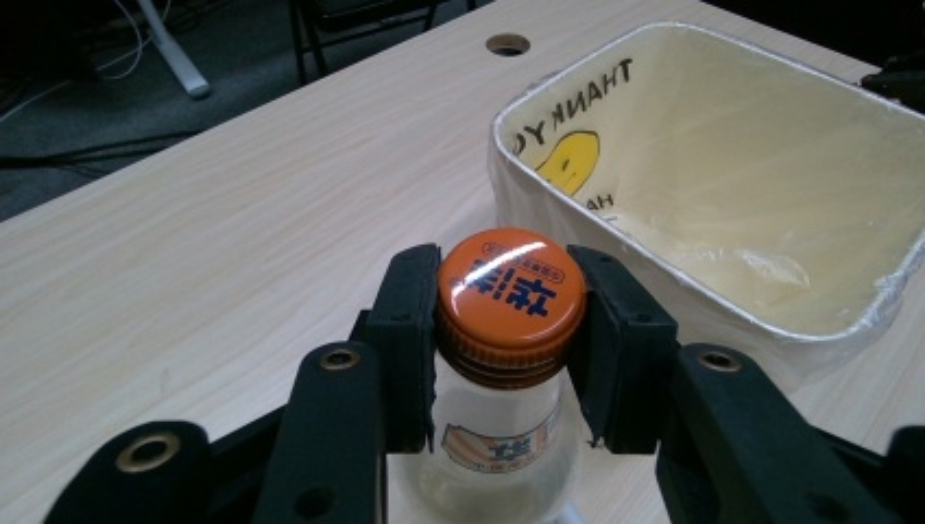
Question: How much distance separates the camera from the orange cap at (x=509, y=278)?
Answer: approximately 9.2 cm

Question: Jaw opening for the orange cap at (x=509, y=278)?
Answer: approximately 2.7 cm

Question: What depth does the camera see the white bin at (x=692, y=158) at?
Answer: approximately 30.3 cm

